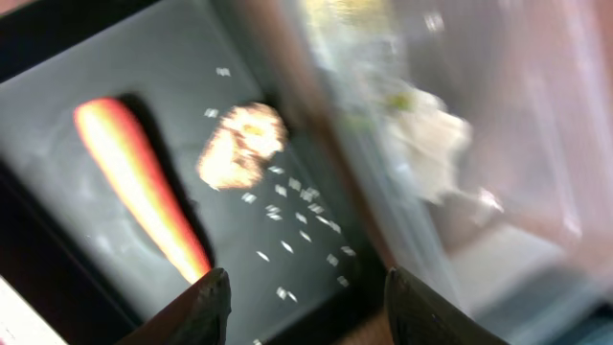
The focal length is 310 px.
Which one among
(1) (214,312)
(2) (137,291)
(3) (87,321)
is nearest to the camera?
(1) (214,312)

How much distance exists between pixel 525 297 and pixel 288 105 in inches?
8.27

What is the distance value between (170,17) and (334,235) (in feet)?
0.638

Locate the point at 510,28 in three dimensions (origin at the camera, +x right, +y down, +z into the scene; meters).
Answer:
(0.129, -0.093, 0.198)

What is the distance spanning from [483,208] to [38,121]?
0.349 metres

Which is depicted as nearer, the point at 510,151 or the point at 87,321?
the point at 87,321

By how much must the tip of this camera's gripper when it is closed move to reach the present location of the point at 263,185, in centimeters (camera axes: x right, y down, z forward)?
(-3.3, -2.5, 13.7)

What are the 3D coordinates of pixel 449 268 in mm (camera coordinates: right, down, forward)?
(118, 81, 261)

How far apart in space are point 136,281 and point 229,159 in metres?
0.112

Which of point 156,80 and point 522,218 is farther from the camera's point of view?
point 522,218

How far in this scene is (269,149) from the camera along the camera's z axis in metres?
0.218

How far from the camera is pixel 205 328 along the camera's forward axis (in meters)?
0.075

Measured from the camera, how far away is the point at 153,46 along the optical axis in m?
0.203

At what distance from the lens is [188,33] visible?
20.6 centimetres

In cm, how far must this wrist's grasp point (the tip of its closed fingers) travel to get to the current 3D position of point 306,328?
18.1

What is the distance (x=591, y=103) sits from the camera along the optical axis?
181 mm

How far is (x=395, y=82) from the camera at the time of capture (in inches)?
8.26

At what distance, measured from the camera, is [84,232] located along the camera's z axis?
20.8cm

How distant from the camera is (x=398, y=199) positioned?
247 mm

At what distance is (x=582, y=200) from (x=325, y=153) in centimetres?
18.0

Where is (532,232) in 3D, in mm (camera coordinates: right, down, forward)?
(182, 49, 252)

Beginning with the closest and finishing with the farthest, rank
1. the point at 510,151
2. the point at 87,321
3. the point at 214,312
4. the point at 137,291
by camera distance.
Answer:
the point at 214,312 → the point at 87,321 → the point at 137,291 → the point at 510,151

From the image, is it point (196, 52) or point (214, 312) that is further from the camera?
point (196, 52)

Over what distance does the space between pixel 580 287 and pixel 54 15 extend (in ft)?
1.164

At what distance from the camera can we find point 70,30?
181mm

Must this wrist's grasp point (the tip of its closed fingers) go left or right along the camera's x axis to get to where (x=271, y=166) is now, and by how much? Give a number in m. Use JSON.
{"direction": "left", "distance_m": 0.027}

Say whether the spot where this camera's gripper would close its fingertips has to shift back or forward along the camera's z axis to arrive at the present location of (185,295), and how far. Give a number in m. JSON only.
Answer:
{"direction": "back", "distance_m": 0.022}
